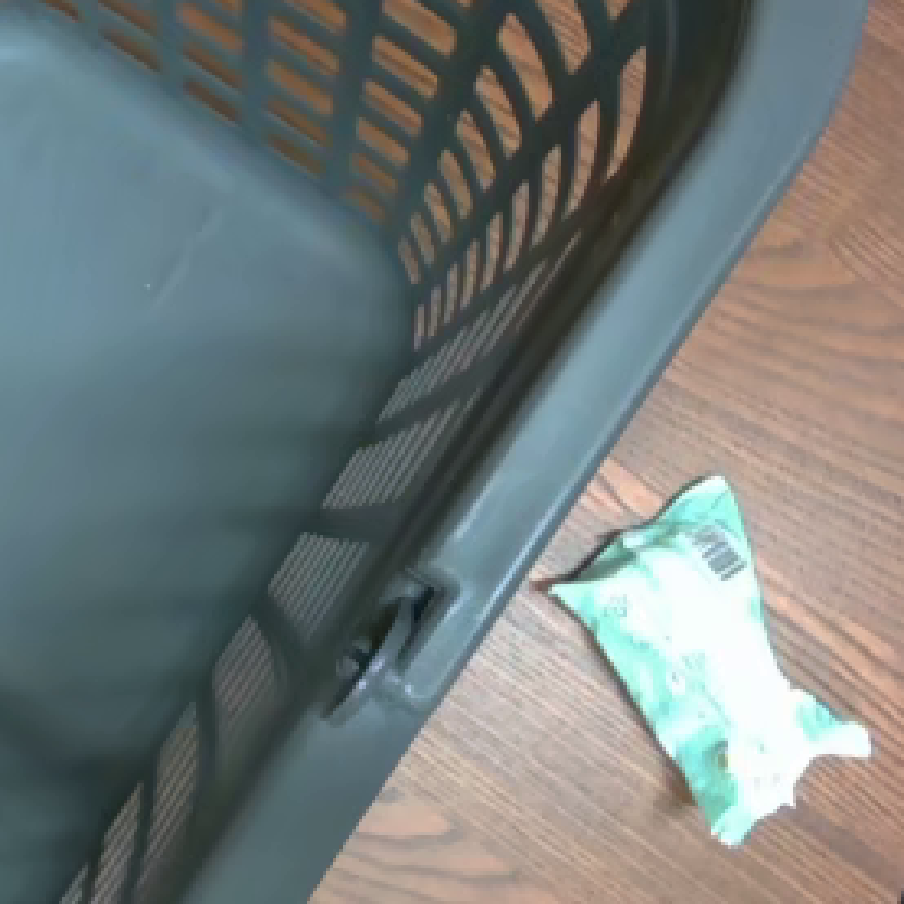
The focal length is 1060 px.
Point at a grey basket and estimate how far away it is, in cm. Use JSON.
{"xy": [145, 292], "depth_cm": 41.8}
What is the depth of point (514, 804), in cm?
43.7
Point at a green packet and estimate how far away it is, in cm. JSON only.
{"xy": [667, 595], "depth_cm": 43.8}
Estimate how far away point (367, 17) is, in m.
0.280
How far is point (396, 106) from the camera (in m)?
0.310
